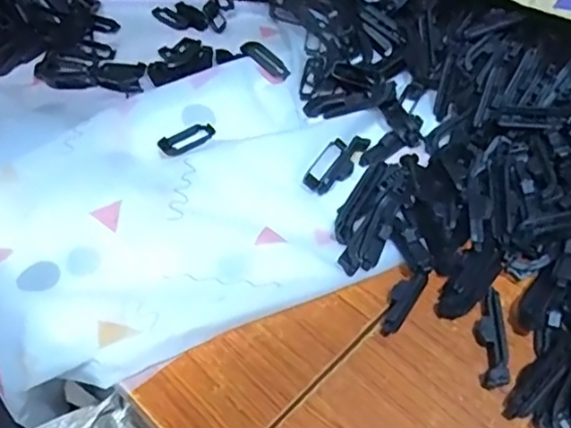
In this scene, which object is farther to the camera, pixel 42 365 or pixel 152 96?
pixel 152 96

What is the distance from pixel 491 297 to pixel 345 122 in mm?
210

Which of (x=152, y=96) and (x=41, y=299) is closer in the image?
(x=41, y=299)

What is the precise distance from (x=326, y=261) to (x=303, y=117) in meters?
0.172

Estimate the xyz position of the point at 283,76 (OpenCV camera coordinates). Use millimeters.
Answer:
(-2, -138, 592)

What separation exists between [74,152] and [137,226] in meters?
0.096

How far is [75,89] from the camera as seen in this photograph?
59.8 cm

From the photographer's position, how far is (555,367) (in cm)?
40.0

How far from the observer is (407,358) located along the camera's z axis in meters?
0.420

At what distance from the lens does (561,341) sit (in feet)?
1.336

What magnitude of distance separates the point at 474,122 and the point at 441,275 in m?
0.148

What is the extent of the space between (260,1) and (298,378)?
0.449 m

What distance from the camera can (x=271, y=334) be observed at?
0.432 metres

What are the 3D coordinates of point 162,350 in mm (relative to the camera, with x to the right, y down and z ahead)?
(-86, 96, 415)

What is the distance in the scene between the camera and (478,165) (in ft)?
1.563

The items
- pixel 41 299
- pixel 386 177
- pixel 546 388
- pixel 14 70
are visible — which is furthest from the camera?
pixel 14 70

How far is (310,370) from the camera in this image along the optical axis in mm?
414

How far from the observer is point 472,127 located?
52.0 centimetres

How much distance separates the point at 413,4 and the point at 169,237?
1.198 feet

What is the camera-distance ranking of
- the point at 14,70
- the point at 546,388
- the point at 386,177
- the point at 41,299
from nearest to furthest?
the point at 546,388 < the point at 41,299 < the point at 386,177 < the point at 14,70

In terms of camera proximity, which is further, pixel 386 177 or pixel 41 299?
pixel 386 177

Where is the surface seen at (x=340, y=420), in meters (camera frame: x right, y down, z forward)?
(0.036, 0.137, 0.392)

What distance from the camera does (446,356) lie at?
42.1 cm
